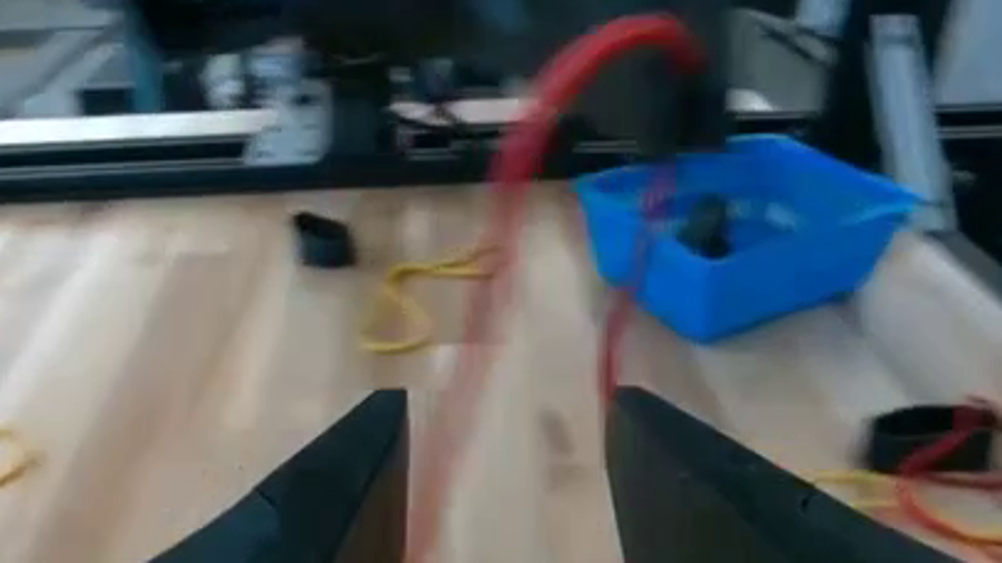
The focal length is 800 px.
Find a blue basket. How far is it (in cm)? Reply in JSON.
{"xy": [721, 292], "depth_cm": 39.1}
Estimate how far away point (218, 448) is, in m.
0.360
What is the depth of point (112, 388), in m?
0.398
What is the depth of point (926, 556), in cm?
6.2
